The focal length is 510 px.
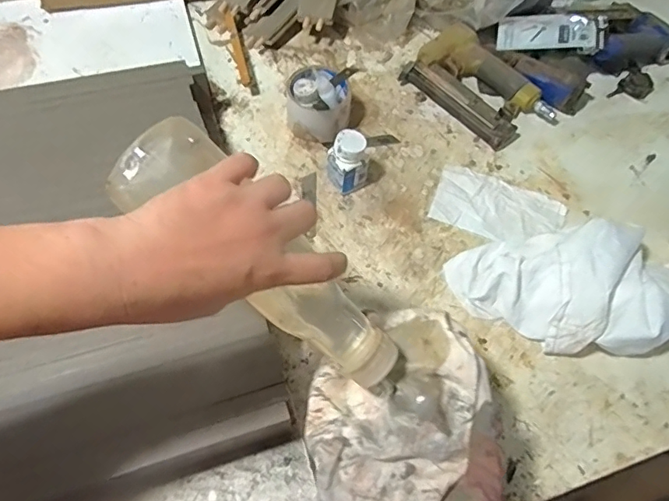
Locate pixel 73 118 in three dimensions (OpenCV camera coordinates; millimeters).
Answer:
(-290, -147, 564)

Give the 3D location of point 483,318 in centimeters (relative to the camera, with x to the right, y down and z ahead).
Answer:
(16.3, 7.4, 55.4)

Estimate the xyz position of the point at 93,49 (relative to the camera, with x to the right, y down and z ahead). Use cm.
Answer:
(-34.6, -28.9, 72.8)

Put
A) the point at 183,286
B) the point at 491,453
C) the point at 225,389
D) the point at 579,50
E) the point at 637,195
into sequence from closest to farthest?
the point at 183,286, the point at 491,453, the point at 225,389, the point at 637,195, the point at 579,50

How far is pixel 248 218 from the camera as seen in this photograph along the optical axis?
0.289 m

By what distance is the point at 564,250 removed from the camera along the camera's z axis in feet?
1.734

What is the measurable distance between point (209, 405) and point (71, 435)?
10.6 cm

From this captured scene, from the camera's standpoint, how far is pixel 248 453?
17.96 inches

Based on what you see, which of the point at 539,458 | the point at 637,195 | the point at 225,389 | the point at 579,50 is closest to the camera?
the point at 225,389

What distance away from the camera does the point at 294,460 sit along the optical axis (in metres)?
0.453

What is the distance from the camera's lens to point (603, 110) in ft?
2.446

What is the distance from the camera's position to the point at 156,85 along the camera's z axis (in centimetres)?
59.3

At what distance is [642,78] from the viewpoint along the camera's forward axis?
2.539 feet

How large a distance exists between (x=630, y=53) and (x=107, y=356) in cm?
83.6

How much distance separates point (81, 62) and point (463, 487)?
72.3 centimetres

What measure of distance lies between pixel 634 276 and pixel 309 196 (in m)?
0.371

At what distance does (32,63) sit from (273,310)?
23.90 inches

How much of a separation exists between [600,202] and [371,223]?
303 mm

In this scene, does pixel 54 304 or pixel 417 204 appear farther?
pixel 417 204

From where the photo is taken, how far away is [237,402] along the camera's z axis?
415mm

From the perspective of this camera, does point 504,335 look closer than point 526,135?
Yes

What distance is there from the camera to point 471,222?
24.53 inches

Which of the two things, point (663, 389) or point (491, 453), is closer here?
point (491, 453)
